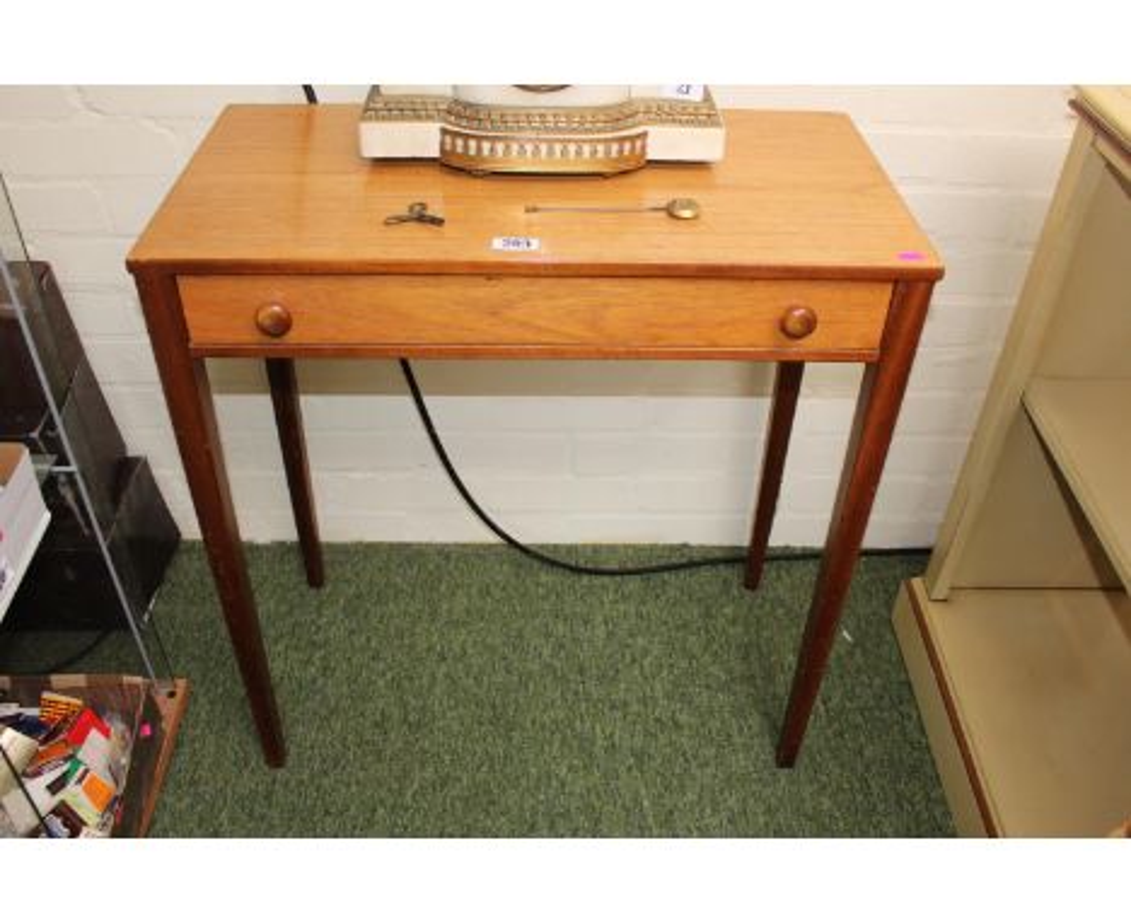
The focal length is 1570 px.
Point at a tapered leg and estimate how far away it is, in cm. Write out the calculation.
Position in the image: (213, 498)
Opposite edges: (155, 271), (281, 764)
Size in pixels = √((281 − 155)² + (764 − 271)²) = 509 px
Real size ≈ 47.8 cm
Depth = focal length × real size ÷ size in pixels = 1570 × 47.8 ÷ 509 = 147.4 cm
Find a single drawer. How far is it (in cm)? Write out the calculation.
Position in the image: (528, 315)
Opposite edges: (184, 310), (885, 315)
Size in pixels = √((885 − 184)² + (315 − 310)²) = 701 px
Real size ≈ 61.2 cm
Depth = focal length × real size ÷ size in pixels = 1570 × 61.2 ÷ 701 = 137.1 cm
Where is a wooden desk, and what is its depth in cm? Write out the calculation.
Position in the image: (528, 303)
Opposite edges: (143, 303), (926, 303)
Size in pixels = 926 − 143 = 783 px
Real size ≈ 68.8 cm
Depth = focal length × real size ÷ size in pixels = 1570 × 68.8 ÷ 783 = 138.0 cm
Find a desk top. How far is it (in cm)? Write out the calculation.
Position in the image: (346, 209)
Opposite edges: (165, 201), (926, 237)
Size in pixels = √((926 − 165)² + (237 − 201)²) = 762 px
Real size ≈ 68.7 cm
Depth = focal length × real size ÷ size in pixels = 1570 × 68.7 ÷ 762 = 141.5 cm
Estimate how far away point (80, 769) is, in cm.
164.9
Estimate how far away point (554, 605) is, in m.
2.027
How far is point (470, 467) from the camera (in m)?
2.035
